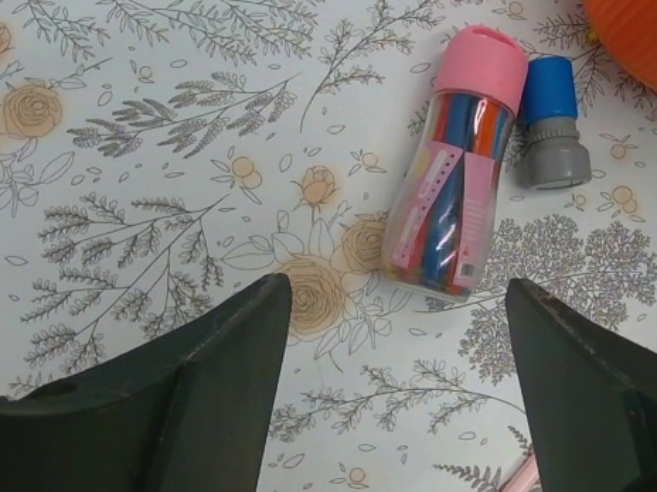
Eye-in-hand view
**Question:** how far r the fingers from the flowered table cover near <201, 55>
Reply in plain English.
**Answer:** Something like 194 mm.

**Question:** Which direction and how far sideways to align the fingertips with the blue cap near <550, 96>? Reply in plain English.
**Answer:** 74 mm right, roughly.

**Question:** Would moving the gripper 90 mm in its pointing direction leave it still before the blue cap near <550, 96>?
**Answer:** yes

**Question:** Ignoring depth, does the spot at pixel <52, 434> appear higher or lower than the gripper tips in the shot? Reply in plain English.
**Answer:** The spot at pixel <52, 434> is lower in the shot.

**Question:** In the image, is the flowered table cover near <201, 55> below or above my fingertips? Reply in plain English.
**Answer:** The flowered table cover near <201, 55> appears above the fingertips in the image.

